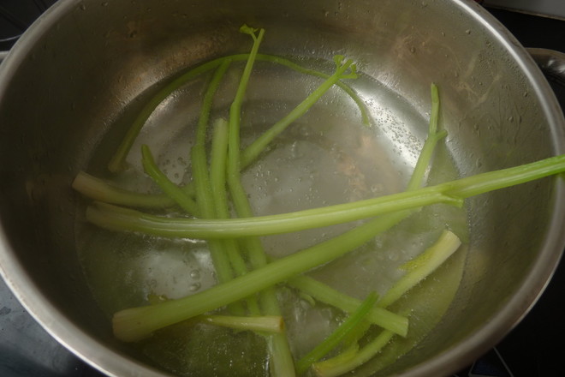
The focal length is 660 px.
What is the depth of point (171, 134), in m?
0.442
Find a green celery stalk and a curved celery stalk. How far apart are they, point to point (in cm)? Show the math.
Green celery stalk: at (240, 286), depth ≈ 34.1 cm
Curved celery stalk: at (258, 224), depth ≈ 34.8 cm
Difference in the image plane ≈ 3.3 cm
Depth difference = 34.8 − 34.1 = 0.7 cm
Total distance = √(difference in the image plane² + depth difference²) = √(3.3² + 0.7²) = 3.4 cm
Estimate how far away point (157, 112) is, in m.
0.451
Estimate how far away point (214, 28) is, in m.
0.466
